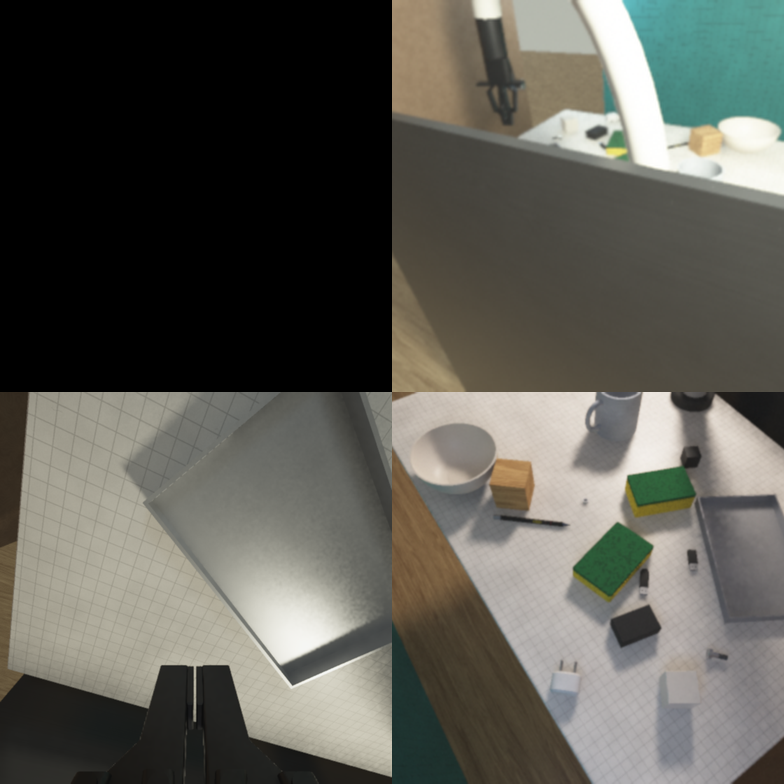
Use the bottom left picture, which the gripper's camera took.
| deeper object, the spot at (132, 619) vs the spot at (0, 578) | The spot at (0, 578). |
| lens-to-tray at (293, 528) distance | 17.8 cm. |
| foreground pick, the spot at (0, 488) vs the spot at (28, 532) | The spot at (28, 532). |
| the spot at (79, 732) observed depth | 30.2 cm. |
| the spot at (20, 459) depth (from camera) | 40.9 cm. |
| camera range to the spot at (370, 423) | 13.5 cm. |
